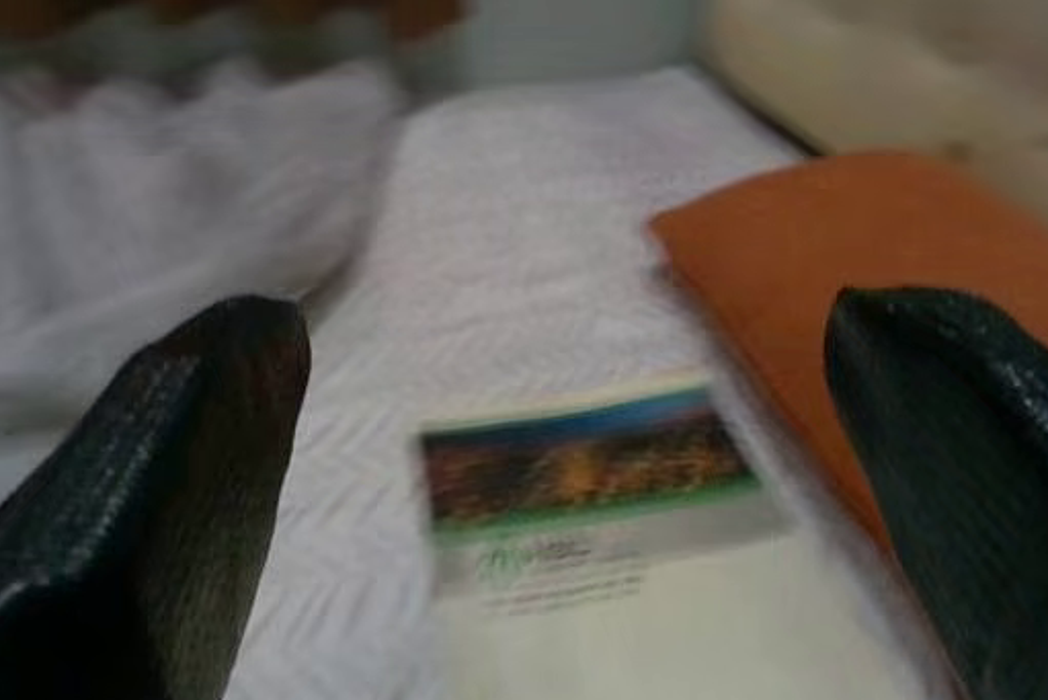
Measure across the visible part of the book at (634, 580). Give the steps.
True size ≈ 20.3 cm
Edge pixels: (438, 603), (825, 559)
Size in the image = sqrt((825 - 438)^2 + (603 - 559)^2) = 389 px
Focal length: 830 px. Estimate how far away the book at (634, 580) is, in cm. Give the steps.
Distance from the camera = focal length * true size / size in the image = 830 * 20.3 / 389 = 43.3 cm
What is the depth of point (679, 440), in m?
0.51
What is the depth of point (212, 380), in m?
0.07
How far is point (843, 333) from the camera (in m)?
0.10
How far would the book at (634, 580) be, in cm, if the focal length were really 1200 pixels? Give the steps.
Distance from the camera = focal length * true size / size in the image = 1200 * 20.3 / 389 = 62.6 cm
